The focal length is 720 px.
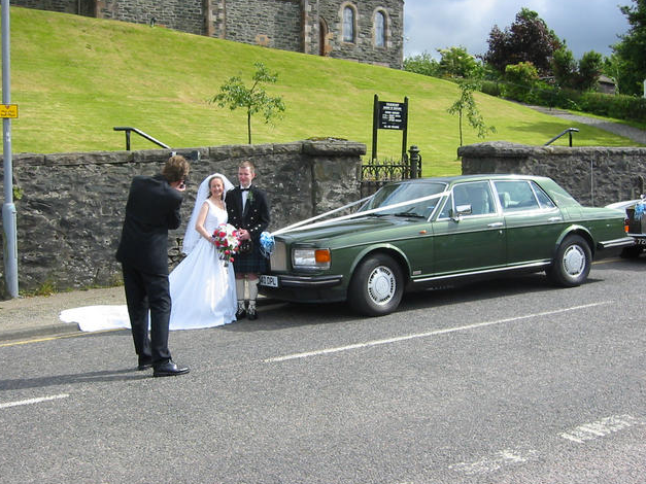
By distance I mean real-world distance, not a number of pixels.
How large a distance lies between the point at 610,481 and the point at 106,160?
8694mm

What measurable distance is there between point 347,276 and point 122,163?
4534 mm

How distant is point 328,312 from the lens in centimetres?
870

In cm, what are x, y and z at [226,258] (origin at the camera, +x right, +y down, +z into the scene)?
(-112, 20, 836)

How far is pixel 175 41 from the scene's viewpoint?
43564mm

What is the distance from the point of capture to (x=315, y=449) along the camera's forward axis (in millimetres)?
4318

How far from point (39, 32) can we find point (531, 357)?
3801 cm

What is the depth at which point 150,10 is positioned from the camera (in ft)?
163

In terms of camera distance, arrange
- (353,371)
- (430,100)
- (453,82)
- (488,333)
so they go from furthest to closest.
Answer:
(453,82)
(430,100)
(488,333)
(353,371)

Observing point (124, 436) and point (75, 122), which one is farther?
point (75, 122)

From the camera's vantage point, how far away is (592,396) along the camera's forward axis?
204 inches

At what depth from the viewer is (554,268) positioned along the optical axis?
9.79 meters

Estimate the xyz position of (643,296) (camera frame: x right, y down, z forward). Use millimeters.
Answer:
(4078, 688, 9180)

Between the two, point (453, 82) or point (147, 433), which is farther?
point (453, 82)

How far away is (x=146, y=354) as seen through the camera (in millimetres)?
6290

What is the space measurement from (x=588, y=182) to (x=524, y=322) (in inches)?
393

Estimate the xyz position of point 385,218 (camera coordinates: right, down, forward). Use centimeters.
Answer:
(80, -30, 923)

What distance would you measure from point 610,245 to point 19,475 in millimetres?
8777

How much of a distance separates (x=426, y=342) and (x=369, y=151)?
792 inches

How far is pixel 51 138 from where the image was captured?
22842mm

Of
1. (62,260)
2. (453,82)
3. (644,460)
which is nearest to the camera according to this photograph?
(644,460)

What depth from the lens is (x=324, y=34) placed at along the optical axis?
58.2 m

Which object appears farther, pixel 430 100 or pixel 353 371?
pixel 430 100
